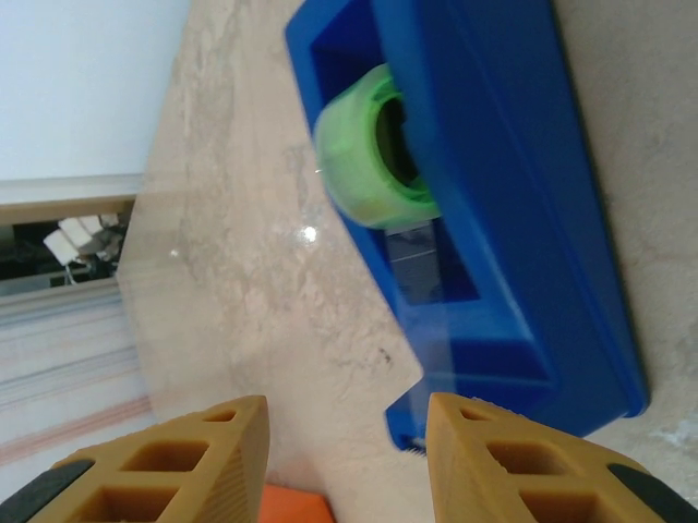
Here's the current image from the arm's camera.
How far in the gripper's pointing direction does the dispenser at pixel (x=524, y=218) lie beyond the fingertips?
Estimated 3.6 centimeters.
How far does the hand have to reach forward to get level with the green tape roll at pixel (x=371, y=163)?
About 3.6 centimeters, forward only.
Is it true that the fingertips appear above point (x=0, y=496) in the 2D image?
Yes.
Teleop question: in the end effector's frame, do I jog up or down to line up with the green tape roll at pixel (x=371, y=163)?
It's up.
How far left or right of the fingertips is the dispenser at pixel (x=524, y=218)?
Estimate: 4.5 centimeters right.
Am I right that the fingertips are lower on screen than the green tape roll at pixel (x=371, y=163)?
Yes.
